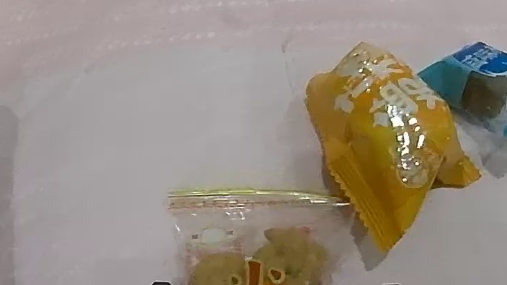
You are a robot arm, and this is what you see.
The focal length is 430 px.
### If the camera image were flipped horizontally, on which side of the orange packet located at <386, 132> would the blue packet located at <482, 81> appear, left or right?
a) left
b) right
a

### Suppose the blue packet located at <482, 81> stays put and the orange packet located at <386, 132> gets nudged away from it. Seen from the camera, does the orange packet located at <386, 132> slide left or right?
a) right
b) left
b

